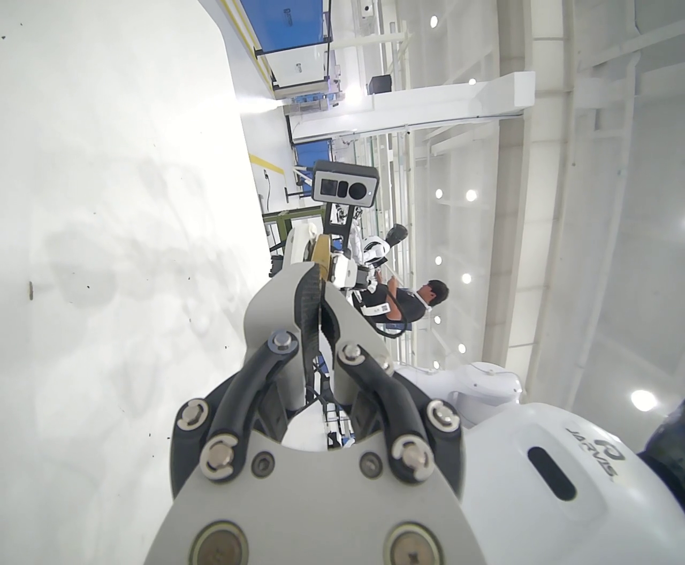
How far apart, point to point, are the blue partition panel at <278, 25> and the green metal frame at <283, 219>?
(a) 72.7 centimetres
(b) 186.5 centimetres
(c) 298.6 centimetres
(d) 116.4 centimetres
(c) 298.6 centimetres
